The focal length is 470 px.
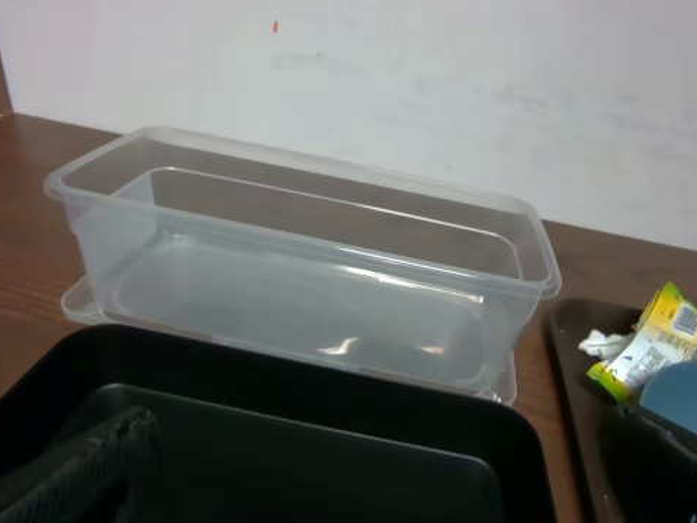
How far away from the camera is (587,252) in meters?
0.538

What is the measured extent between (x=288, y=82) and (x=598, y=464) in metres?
0.505

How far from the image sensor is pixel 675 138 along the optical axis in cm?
52.3

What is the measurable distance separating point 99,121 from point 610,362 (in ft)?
2.169

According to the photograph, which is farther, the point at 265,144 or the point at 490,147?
the point at 265,144

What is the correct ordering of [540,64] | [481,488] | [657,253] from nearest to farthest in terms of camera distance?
[481,488]
[540,64]
[657,253]

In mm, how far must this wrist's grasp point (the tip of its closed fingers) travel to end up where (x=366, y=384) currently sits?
185

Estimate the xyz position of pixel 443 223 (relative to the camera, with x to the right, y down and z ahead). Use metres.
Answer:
(0.077, -0.031, 0.375)

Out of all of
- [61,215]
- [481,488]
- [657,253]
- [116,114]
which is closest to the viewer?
[481,488]

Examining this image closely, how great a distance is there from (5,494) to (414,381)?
28.4 centimetres

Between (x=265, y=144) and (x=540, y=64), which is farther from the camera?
(x=265, y=144)

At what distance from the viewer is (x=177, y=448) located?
266mm

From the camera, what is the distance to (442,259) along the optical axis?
0.387m

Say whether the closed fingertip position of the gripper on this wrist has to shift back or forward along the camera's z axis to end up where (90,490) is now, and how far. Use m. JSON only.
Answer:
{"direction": "back", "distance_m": 0.019}

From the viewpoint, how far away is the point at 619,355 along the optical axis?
0.328 metres

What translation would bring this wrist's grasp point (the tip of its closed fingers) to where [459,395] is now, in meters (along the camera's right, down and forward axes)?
(0.060, 0.045, 0.178)

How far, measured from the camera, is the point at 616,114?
523 millimetres

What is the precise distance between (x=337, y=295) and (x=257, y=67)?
0.385 m

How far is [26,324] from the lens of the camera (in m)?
0.334

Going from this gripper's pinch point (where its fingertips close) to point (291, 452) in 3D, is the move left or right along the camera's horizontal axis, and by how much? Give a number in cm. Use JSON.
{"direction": "left", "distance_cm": 3.8}

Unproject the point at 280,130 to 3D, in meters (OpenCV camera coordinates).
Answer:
(-0.085, -0.167, 0.606)

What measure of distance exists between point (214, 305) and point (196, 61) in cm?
38.4

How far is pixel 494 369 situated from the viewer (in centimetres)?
32.3

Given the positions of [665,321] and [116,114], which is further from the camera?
[116,114]

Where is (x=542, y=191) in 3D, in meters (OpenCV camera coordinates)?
(0.246, -0.089, 0.584)

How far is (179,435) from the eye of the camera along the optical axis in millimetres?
273

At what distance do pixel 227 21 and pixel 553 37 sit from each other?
0.368m
